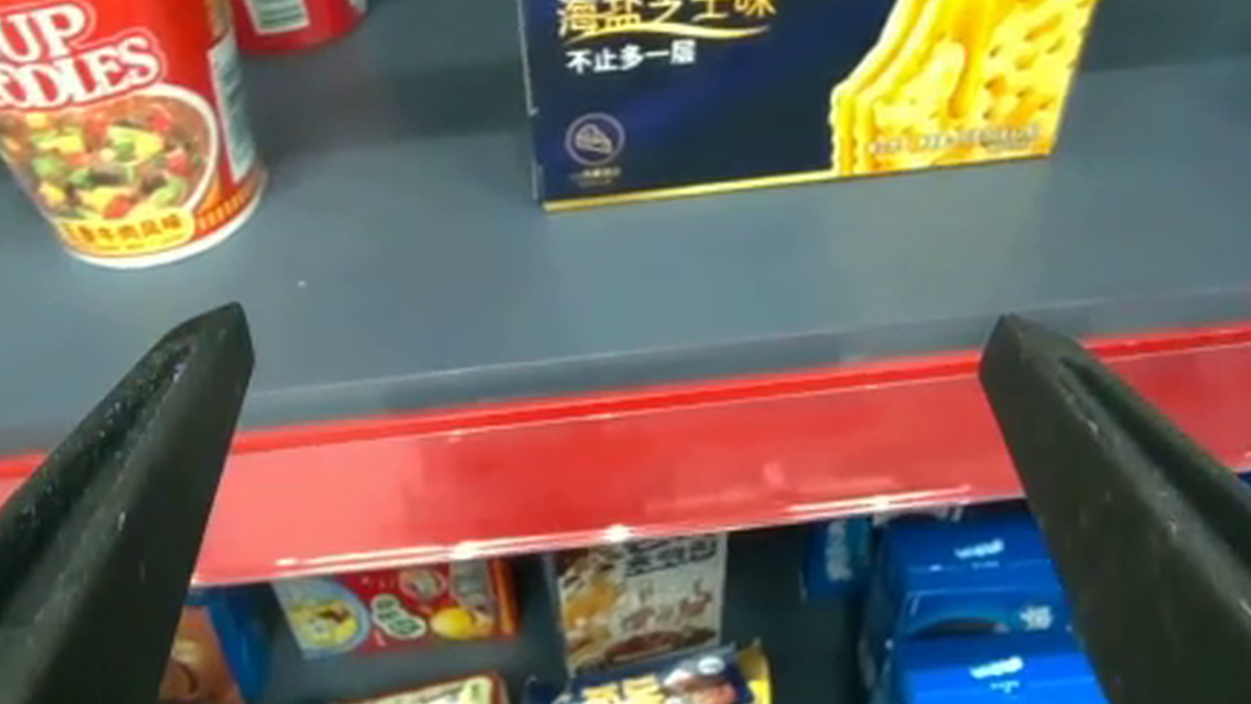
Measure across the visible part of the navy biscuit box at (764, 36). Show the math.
True span: about 16.3 cm
Edge pixels: (525, 36), (1084, 36)
Span in pixels = 1084 - 525 = 559 px
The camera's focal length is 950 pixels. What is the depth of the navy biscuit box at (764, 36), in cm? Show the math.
Depth = focal length * true span / span in pixels = 950 * 16.3 / 559 = 27.7 cm
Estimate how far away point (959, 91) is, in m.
0.281
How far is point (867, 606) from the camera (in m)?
0.598
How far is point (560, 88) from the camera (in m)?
0.269
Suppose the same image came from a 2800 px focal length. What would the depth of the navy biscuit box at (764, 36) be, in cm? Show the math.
Depth = focal length * true span / span in pixels = 2800 * 16.3 / 559 = 81.6 cm
